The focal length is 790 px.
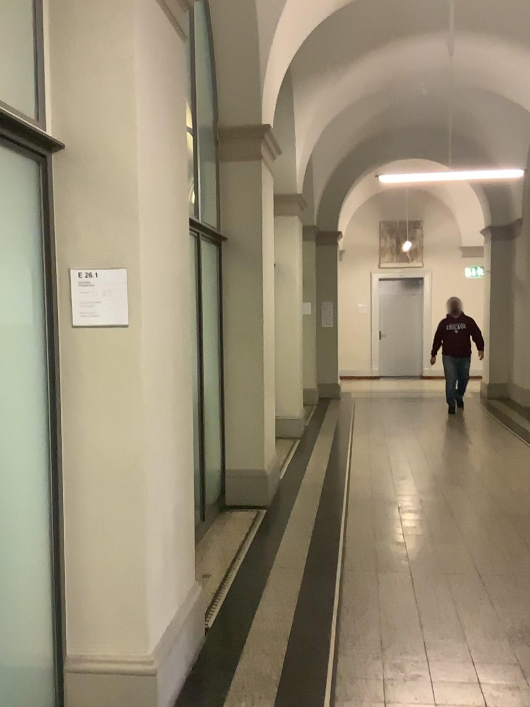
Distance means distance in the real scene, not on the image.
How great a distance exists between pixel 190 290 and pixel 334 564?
2.16 m

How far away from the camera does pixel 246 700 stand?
3.17 metres

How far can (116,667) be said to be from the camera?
2943 millimetres

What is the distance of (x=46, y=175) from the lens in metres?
2.93

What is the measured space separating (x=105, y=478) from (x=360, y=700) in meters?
1.37

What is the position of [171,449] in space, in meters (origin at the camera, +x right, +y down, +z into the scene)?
(-0.39, 0.40, 3.33)

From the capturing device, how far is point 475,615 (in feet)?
13.2

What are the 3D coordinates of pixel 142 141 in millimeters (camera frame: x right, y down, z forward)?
(-445, -770, 2894)

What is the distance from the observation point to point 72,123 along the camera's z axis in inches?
113

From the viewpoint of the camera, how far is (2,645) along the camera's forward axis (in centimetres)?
251

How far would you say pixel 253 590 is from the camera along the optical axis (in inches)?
174

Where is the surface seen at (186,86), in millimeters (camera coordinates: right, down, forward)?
(-348, -1191, 3550)

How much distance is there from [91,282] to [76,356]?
28 centimetres

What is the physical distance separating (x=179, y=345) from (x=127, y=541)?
0.91 m

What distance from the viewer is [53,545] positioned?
9.74 feet

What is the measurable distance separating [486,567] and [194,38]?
3376mm

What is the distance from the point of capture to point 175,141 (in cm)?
345
